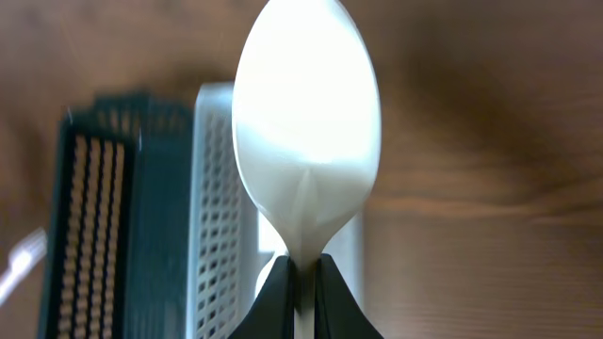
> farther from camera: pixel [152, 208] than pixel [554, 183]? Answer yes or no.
yes
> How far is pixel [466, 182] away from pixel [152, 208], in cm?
32.0
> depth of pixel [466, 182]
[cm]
28.5
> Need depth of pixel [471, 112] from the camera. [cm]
29.2
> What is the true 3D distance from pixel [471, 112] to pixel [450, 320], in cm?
19.4
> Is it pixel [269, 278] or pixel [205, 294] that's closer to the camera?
pixel [269, 278]
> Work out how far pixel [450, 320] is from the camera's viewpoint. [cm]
27.3
